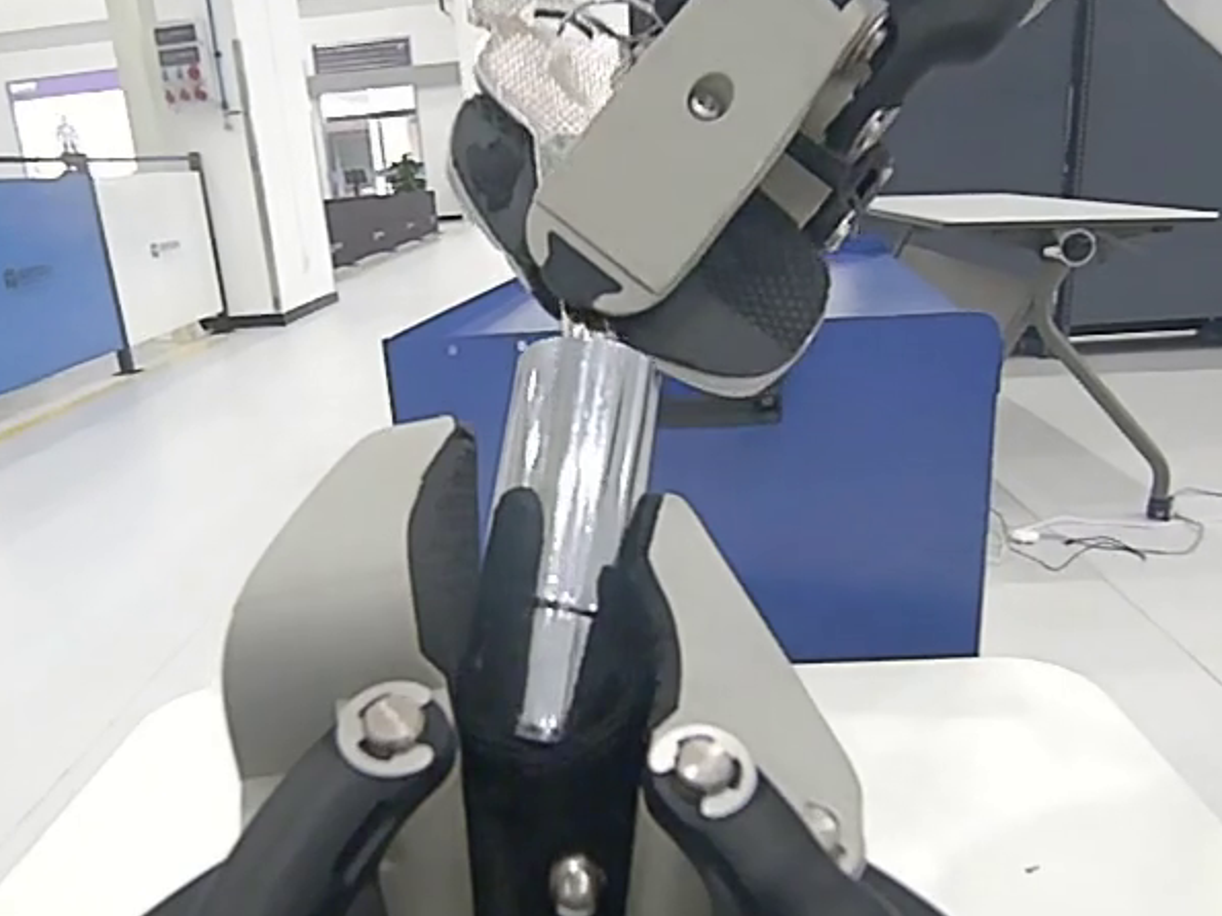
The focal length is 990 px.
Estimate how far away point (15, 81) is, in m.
6.436
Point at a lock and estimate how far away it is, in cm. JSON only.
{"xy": [580, 444], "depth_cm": 11.8}
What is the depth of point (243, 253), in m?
5.963
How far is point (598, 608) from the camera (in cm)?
11.3
